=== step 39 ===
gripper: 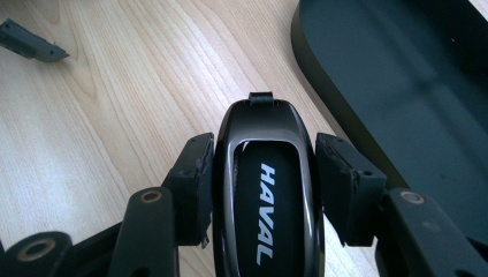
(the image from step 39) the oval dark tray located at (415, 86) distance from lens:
23 cm
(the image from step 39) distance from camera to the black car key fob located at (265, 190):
9 cm
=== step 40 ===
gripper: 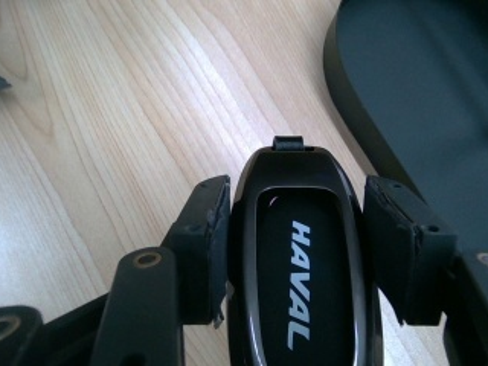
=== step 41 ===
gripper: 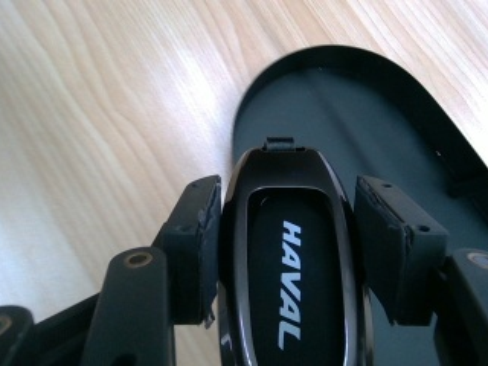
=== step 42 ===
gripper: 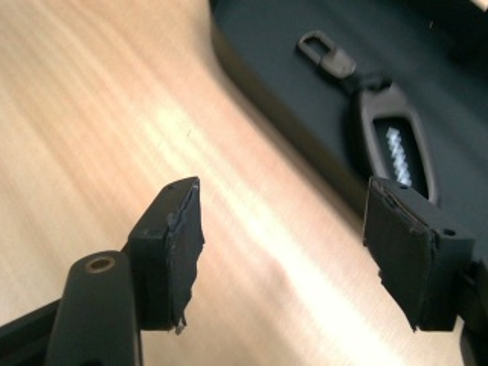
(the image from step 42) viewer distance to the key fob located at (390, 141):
19 cm
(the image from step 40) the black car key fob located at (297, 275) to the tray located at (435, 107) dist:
20 cm
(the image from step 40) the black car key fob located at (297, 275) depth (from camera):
8 cm
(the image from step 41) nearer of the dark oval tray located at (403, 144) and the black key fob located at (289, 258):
The black key fob
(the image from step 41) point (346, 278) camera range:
8 cm
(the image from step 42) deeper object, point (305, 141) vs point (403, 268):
Point (305, 141)
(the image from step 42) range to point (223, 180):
19 cm
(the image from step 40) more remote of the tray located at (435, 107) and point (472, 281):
The tray located at (435, 107)
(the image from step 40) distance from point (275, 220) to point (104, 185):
14 cm
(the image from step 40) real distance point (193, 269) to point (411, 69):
23 cm
